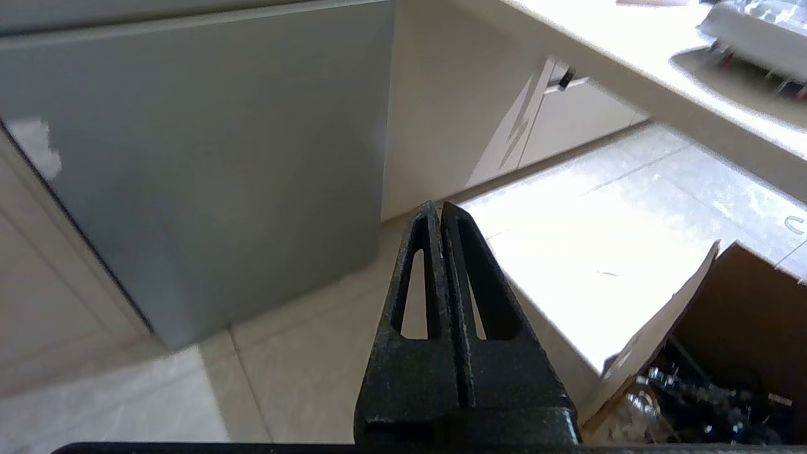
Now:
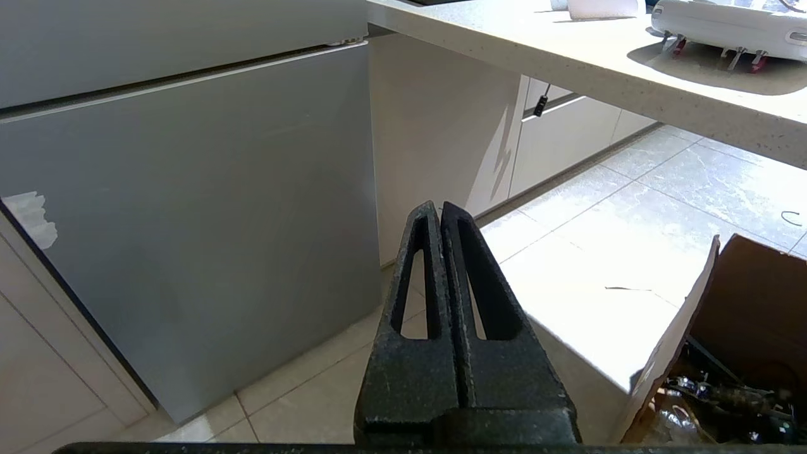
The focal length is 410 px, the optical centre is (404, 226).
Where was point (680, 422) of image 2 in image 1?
[643, 408]
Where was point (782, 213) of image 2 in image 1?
[786, 219]
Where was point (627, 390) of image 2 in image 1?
[599, 372]
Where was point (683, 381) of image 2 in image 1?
[654, 372]
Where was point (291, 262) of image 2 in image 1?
[293, 213]
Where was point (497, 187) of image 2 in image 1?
[508, 155]
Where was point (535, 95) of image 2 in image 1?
[563, 67]
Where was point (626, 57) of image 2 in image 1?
[668, 61]
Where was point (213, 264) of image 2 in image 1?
[215, 208]
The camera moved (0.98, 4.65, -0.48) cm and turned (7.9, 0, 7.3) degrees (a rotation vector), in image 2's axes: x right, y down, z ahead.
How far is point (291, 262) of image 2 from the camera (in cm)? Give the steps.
In image 1: (293, 213)
Lens distortion: small
With the camera's turn undone = (293, 213) rotated by (-7.9, 0, -7.3) degrees = (295, 284)
Parallax in y = 284 - 262 = 22 px
Pixels from centre = 284 - 226 = 58 px
Depth = (focal length · move down - pixels from centre · move ahead) / parallax = (410 · 4.65 - 58 · (-0.48)) / 22 = (1906.5 - (-27.84)) / 22 = 1934.34 / 22 = 87.9 cm
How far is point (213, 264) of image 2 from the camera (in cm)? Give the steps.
In image 1: (215, 208)
Lens distortion: small
With the camera's turn undone = (215, 208) rotated by (-7.9, 0, -7.3) degrees = (216, 289)
Parallax in y = 289 - 264 = 25 px
Pixels from centre = 289 - 226 = 63 px
Depth = (focal length · move down - pixels from centre · move ahead) / parallax = (410 · 4.65 - 63 · (-0.48)) / 25 = (1906.5 - (-30.24)) / 25 = 1936.74 / 25 = 77.5 cm
